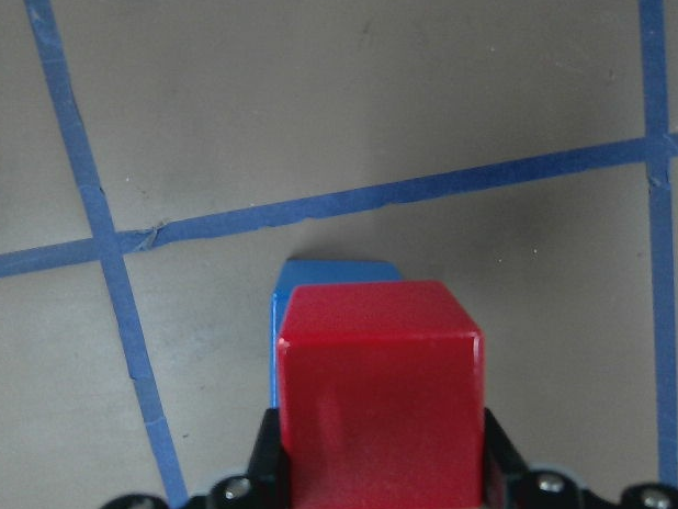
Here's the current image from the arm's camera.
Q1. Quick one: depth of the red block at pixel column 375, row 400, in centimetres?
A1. 12.3

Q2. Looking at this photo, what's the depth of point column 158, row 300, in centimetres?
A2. 22.5

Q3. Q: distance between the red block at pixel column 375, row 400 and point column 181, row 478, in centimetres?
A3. 16.5

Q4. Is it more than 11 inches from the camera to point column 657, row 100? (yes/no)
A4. No.

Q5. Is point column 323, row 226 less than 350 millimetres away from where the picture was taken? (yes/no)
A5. Yes.

